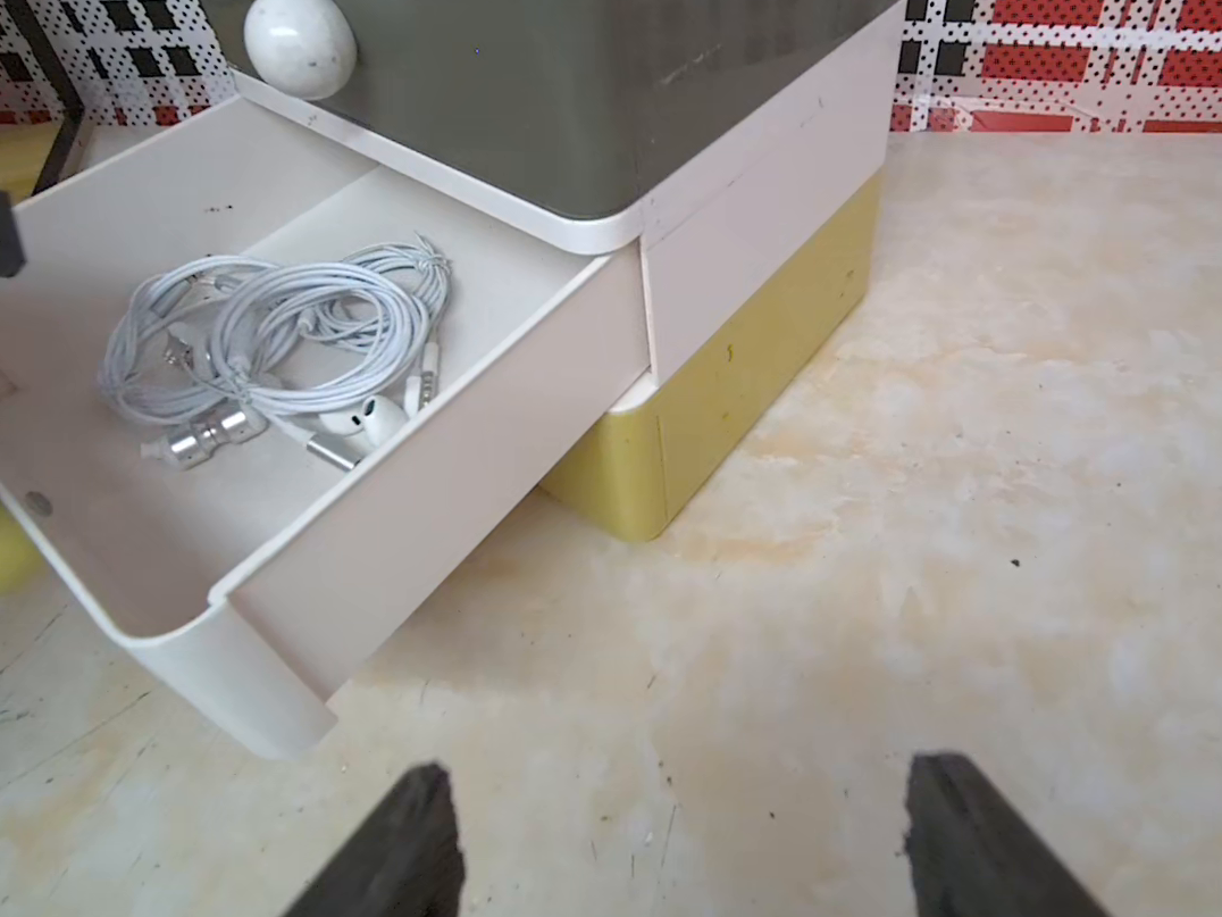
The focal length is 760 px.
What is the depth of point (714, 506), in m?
0.32
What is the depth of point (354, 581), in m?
0.18
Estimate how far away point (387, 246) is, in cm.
31.5
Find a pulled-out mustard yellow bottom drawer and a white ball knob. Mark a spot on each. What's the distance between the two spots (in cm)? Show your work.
Pulled-out mustard yellow bottom drawer: at (659, 446), depth ≈ 28.0 cm
White ball knob: at (302, 52), depth ≈ 21.3 cm
Offset across the image ≈ 14.5 cm
Depth offset = 28.0 - 21.3 = 6.7 cm
Straight-line distance = √(offset across the image² + depth offset²) = √(14.5² + 6.7²) = 16.0 cm
